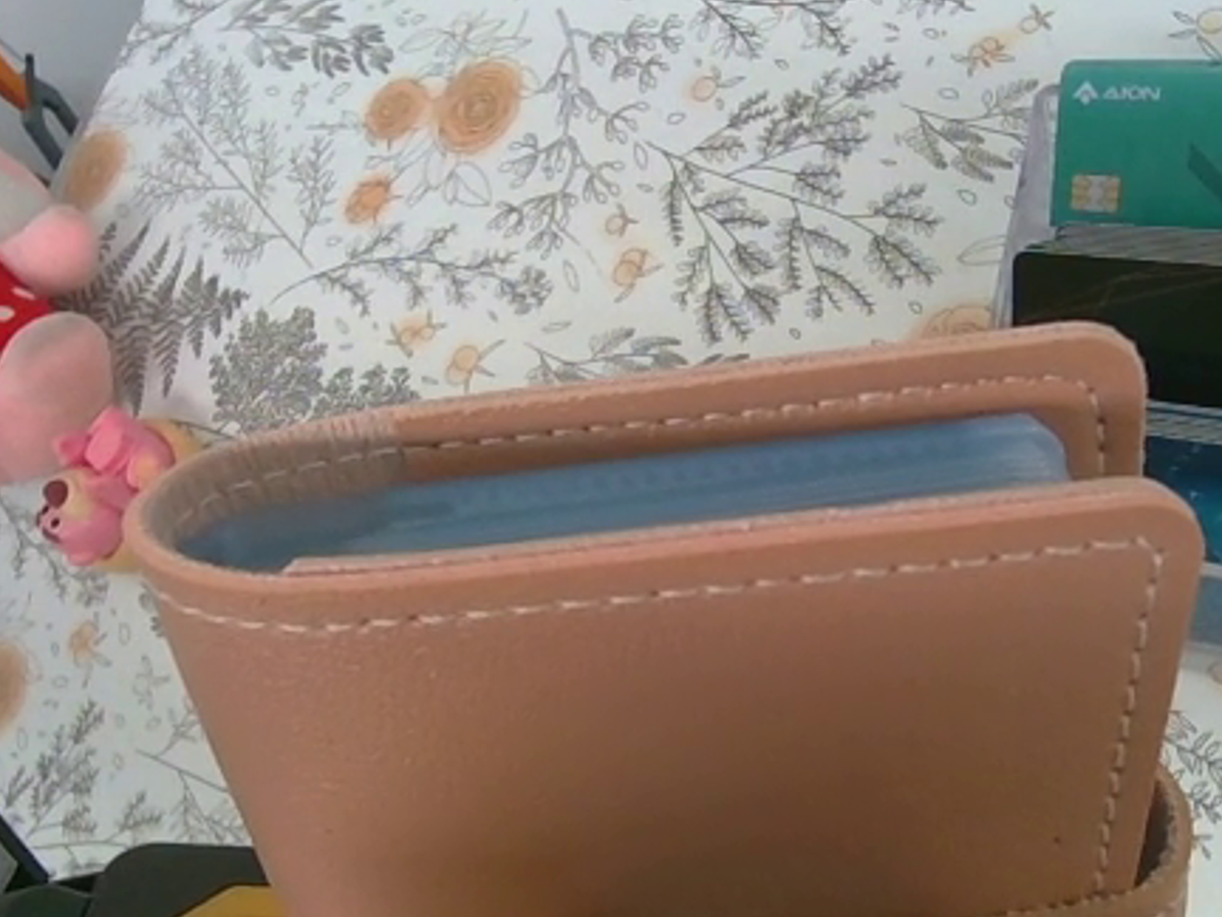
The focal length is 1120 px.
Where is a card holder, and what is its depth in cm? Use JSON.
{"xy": [753, 751], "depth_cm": 7.7}
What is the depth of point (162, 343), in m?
0.46
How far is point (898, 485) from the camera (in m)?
0.08
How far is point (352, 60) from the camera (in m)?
0.45
